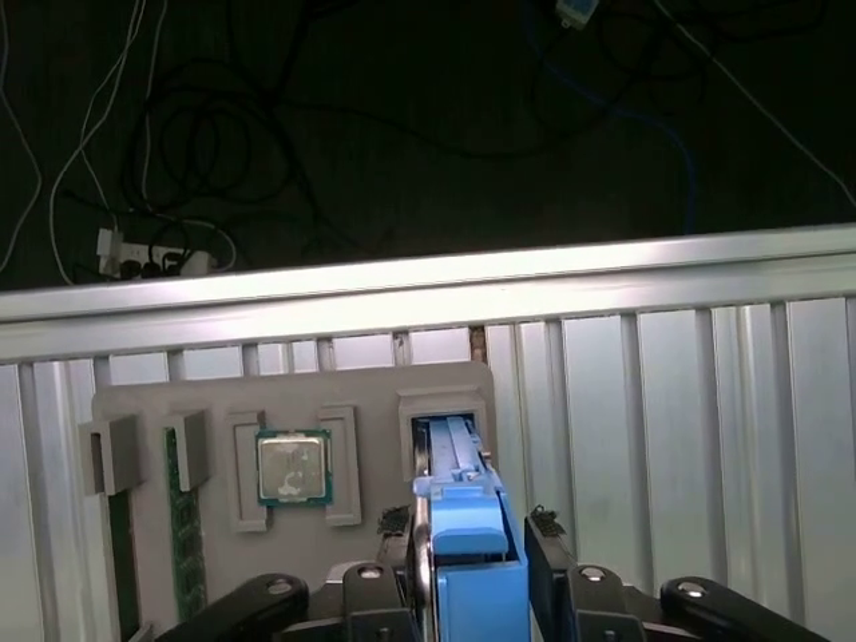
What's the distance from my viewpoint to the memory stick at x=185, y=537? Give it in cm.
25.1
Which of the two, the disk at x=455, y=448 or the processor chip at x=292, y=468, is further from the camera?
processor chip
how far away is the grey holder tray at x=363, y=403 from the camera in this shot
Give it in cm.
26.7
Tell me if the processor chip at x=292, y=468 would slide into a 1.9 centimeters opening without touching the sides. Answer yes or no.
no
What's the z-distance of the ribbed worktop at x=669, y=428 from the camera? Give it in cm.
27.5
